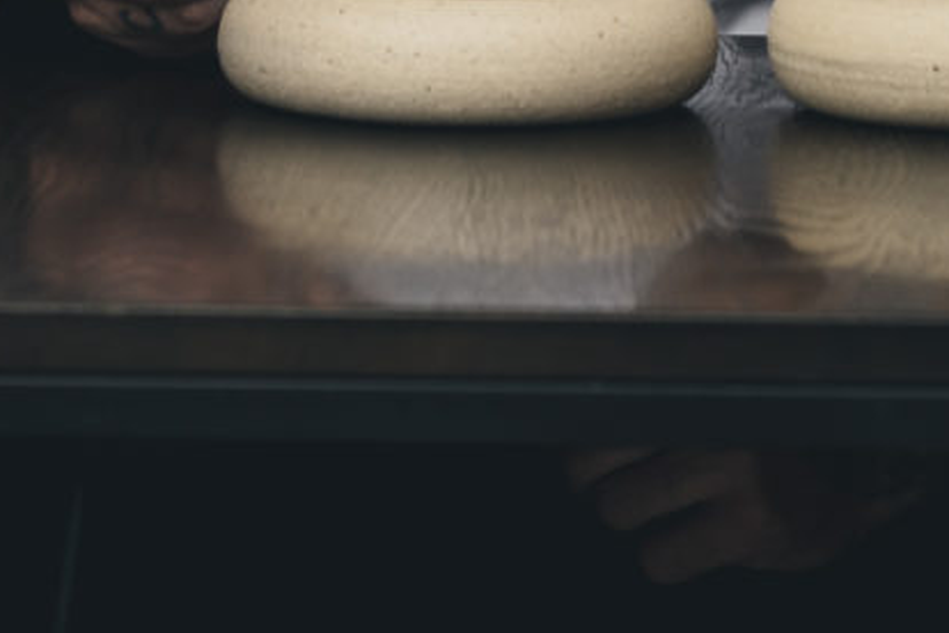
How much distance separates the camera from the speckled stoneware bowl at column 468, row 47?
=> The speckled stoneware bowl at column 468, row 47 sits about 141.3 centimetres away.
